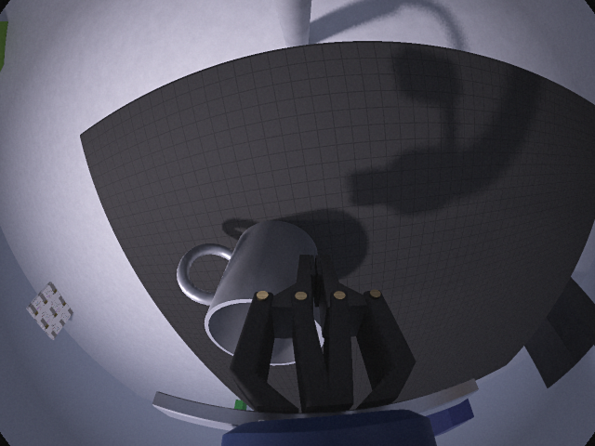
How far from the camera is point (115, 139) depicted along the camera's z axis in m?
0.17

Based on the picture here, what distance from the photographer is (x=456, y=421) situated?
3.383 ft

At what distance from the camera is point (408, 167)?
0.589ft

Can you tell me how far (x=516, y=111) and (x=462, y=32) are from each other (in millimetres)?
1002

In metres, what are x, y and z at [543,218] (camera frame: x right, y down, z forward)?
(0.370, -0.006, 0.195)

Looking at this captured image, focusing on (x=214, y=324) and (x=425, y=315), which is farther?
(x=425, y=315)

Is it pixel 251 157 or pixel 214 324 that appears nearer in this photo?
pixel 214 324

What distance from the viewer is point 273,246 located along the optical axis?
6.68 inches

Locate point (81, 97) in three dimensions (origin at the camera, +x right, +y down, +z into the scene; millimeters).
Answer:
(-1210, -705, 704)

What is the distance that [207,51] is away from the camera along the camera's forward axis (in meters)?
0.69

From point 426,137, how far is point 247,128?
0.15 metres

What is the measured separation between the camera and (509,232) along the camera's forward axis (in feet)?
0.68

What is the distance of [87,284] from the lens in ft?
4.58

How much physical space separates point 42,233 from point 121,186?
2465 millimetres

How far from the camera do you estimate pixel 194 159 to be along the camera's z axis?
0.18 m

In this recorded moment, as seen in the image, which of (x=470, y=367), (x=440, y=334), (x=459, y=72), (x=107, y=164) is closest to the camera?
(x=459, y=72)

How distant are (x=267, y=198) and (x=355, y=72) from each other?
0.13 meters

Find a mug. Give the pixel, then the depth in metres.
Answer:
(246,275), 0.141 metres
